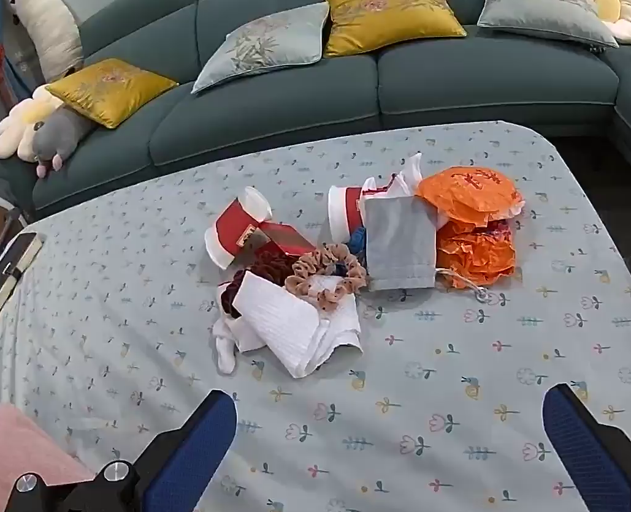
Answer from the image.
The teal corner sofa at <385, 84> to the frilly scrunchie at <327, 273>, how far, in cm?
=> 70.5
Looking at this photo, would you say pixel <79, 217> is nearer to the camera than the floral cloth at <416, 432>? (Y/N)
=> N
What distance is the frilly scrunchie at <327, 273> from the camera at, in cm?
=> 39.9
Find the distance between the teal corner sofa at <385, 84> and the camera. Measure in cm.
=> 90.3
Find which of the grey pouch at <400, 243> and pixel <78, 233> lies farther from the camera.
=> pixel <78, 233>
